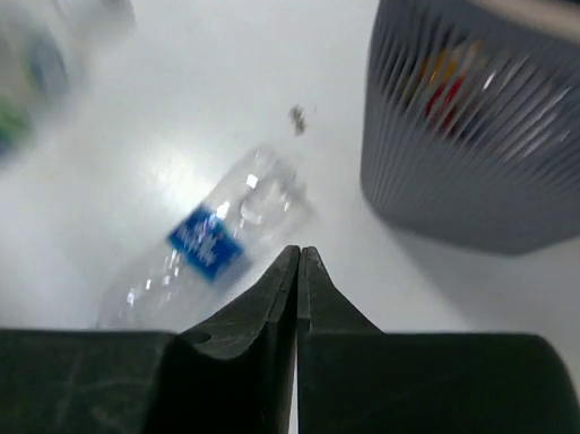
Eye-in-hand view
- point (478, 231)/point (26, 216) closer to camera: Point (478, 231)
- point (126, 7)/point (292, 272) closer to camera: Point (292, 272)
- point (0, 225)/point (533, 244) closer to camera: Point (533, 244)
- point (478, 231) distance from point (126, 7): 460 mm
